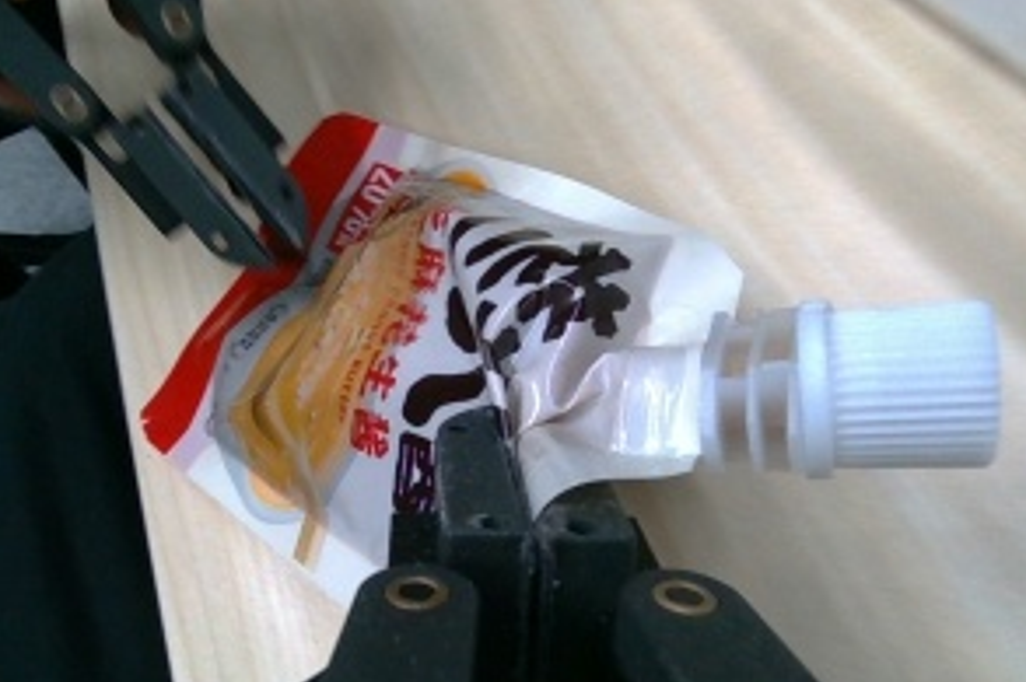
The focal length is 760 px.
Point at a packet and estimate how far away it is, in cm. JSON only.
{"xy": [488, 288], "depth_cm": 11.2}
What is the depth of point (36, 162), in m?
1.35
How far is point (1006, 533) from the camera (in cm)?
11.3
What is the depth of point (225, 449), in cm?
17.0
